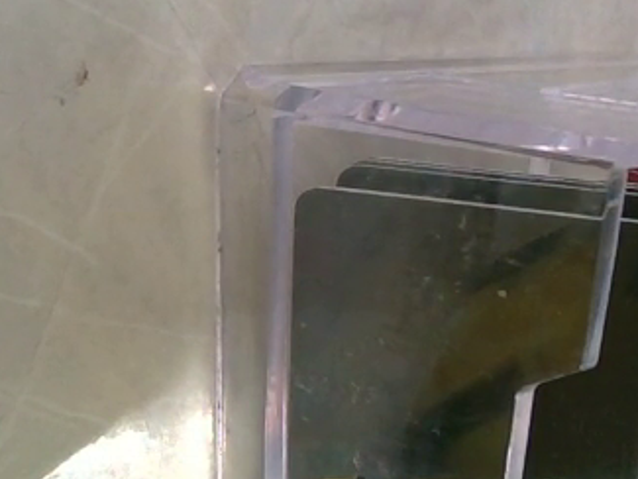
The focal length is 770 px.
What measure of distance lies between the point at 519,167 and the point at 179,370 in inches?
2.02

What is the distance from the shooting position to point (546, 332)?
8.8 cm

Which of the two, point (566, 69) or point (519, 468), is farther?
point (566, 69)

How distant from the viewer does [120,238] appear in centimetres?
9.4

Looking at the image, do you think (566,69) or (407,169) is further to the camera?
(566,69)

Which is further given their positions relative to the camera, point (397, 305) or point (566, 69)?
point (566, 69)

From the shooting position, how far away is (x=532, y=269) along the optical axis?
3.43 inches

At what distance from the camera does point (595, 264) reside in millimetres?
85

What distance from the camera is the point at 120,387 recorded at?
0.326 ft

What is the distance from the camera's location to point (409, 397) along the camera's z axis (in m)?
0.097

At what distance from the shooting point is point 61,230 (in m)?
0.089

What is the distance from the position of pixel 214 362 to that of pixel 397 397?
1.02 inches

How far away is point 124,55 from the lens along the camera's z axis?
8.8 cm

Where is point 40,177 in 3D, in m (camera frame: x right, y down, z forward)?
(-0.030, -0.007, 0.086)

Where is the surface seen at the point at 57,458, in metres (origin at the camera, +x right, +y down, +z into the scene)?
(-0.032, 0.027, 0.097)

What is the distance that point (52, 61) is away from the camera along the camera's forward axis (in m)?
0.083

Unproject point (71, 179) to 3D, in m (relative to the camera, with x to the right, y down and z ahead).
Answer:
(-0.027, -0.007, 0.088)

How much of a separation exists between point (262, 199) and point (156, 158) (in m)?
0.015

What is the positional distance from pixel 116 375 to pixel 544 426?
0.054 metres

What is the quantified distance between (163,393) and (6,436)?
0.019 metres
